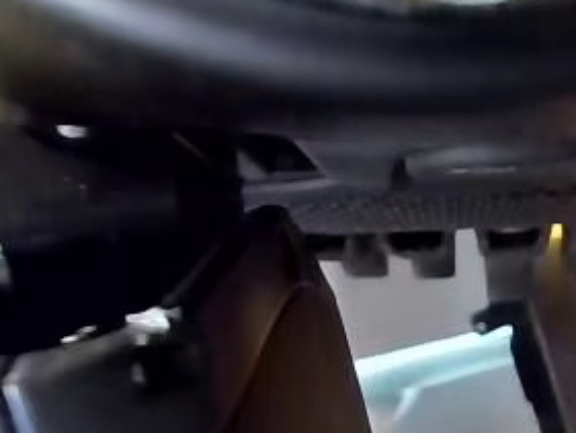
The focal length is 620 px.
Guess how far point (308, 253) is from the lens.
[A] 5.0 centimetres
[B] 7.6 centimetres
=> B
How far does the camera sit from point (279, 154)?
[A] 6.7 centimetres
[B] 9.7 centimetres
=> A
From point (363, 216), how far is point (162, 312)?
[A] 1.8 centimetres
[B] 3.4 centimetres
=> B
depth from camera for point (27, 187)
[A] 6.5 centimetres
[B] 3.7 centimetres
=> A
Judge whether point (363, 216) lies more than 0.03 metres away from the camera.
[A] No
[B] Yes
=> B
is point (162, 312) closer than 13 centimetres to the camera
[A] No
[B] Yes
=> B
